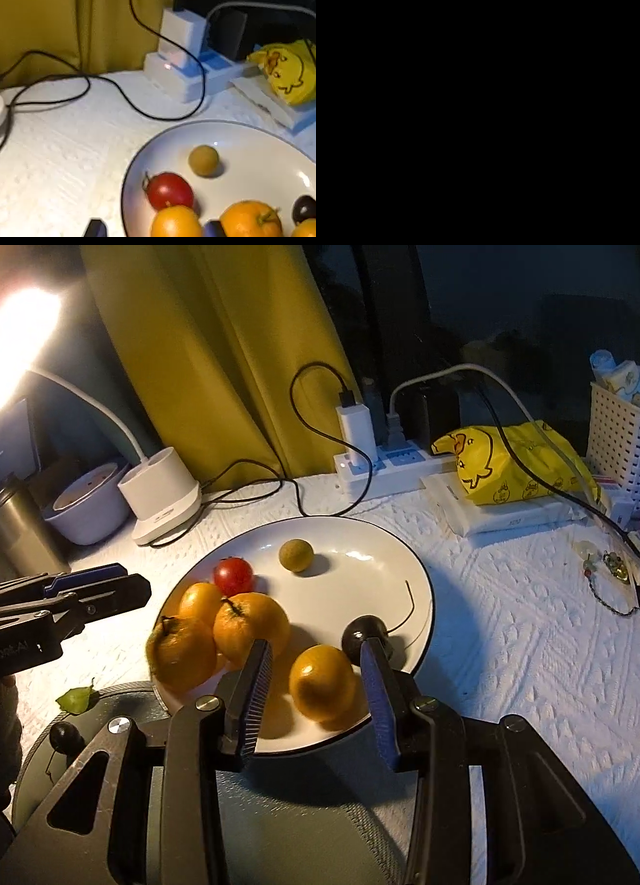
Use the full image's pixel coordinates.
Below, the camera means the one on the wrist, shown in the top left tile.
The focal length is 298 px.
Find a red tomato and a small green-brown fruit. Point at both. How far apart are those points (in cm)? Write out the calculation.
Red tomato: pixel (169, 190), depth ≈ 18.9 cm
Small green-brown fruit: pixel (203, 160), depth ≈ 22.4 cm
Gap in the image plane ≈ 3.4 cm
Depth gap = 22.4 - 18.9 = 3.5 cm
Straight-line distance = √(gap in the image plane² + depth gap²) = √(3.4² + 3.5²) = 4.9 cm
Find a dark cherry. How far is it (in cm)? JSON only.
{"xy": [307, 209], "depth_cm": 19.8}
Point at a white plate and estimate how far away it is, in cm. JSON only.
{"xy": [252, 143], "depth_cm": 25.0}
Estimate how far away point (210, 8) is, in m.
0.340
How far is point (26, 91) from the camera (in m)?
0.286
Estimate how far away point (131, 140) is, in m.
0.261
